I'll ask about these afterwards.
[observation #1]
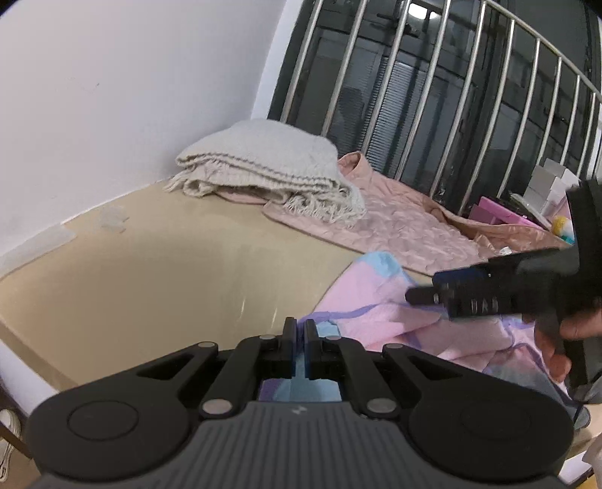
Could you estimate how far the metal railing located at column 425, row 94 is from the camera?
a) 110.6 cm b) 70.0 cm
b)
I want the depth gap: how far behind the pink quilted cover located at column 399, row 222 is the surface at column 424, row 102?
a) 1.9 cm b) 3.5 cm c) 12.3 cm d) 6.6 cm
c)
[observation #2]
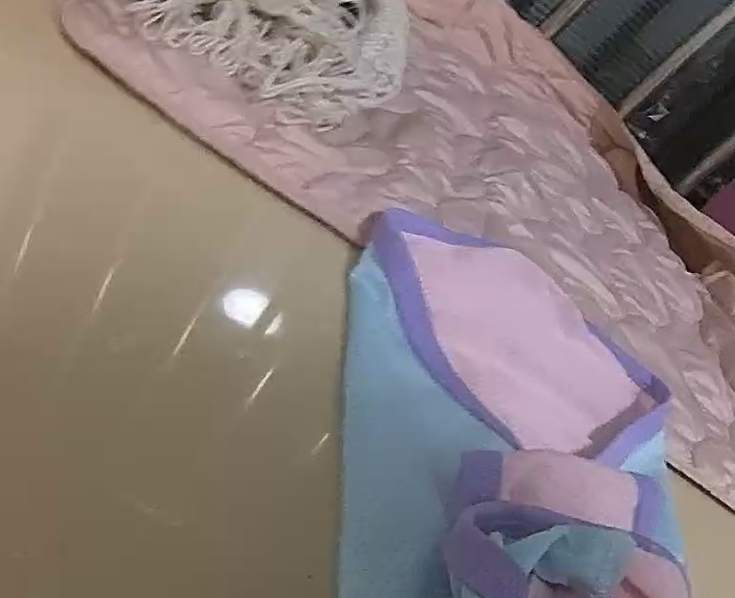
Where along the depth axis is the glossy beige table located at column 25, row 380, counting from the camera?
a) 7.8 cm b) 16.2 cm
b)
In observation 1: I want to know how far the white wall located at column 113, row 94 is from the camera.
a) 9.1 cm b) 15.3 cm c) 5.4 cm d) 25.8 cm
d)
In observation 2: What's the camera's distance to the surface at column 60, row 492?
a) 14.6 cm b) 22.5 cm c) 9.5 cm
a)
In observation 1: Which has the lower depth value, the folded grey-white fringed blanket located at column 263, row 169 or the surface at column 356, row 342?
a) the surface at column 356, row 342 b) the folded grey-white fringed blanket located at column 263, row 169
a)
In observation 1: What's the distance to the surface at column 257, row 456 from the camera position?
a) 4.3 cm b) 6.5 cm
a)
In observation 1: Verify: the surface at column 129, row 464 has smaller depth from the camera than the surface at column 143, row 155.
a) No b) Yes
b)
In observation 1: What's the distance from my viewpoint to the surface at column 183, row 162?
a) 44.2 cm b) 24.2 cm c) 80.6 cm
a)
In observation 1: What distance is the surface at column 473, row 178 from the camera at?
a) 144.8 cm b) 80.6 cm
b)
